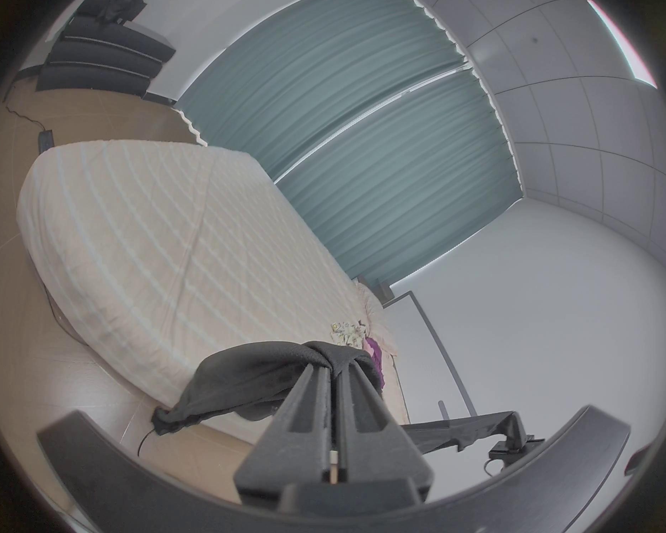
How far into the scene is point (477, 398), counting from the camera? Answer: 82.1 cm
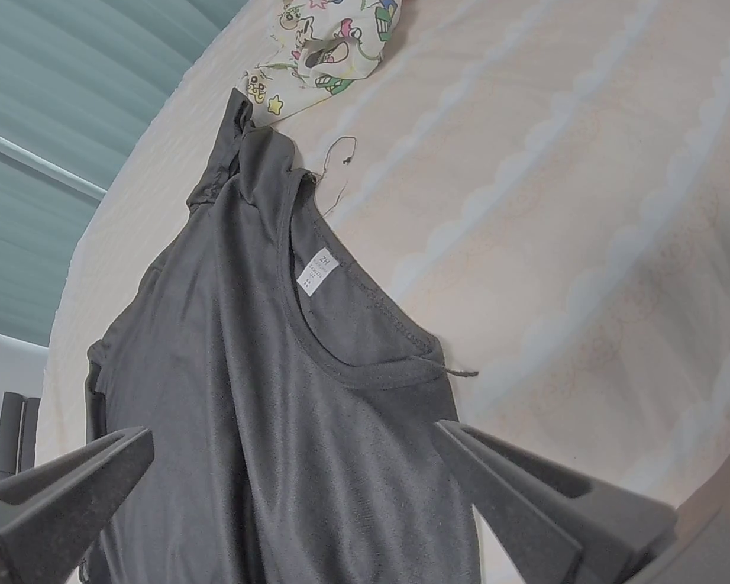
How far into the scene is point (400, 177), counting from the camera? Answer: 20.7 cm
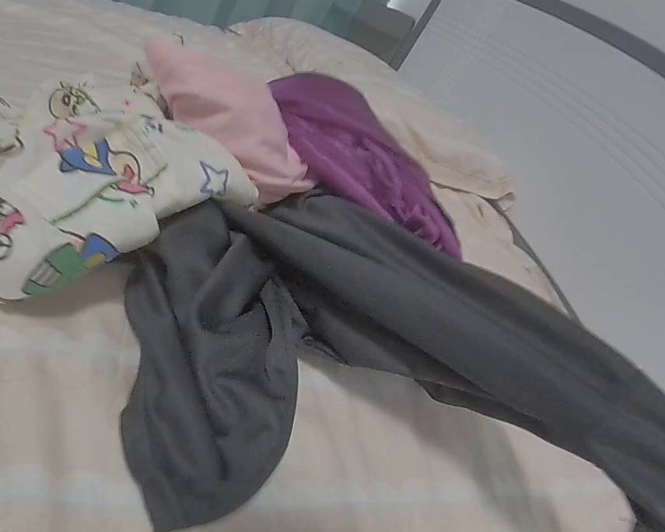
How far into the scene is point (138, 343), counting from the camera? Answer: 19.9 cm
